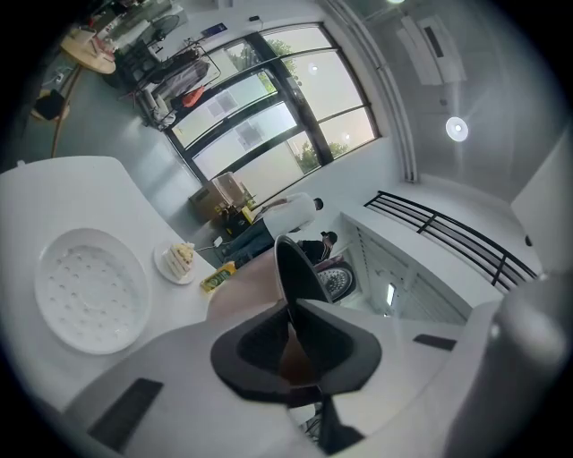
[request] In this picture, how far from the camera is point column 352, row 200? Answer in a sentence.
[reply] That's 3.15 metres.
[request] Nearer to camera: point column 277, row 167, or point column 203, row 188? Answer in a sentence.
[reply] The closer one is point column 203, row 188.
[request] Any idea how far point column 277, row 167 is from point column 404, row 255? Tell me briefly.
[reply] roughly 2.83 metres
